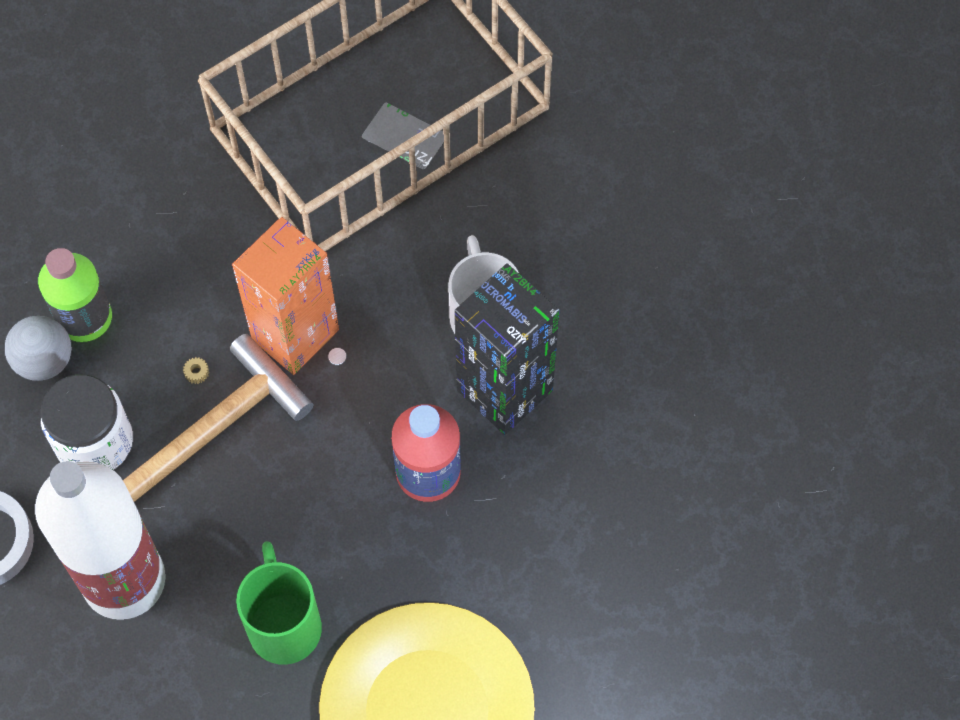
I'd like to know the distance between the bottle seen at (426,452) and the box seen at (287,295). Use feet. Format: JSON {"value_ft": 0.7}
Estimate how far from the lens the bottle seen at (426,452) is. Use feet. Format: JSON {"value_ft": 6.6}
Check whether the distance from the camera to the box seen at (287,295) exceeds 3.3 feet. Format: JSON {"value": true}
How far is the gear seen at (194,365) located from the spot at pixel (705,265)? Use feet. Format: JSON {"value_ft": 1.9}
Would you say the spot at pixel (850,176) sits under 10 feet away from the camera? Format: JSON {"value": true}
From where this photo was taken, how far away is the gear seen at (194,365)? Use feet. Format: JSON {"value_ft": 7.1}
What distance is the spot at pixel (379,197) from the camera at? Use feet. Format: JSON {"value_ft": 7.3}
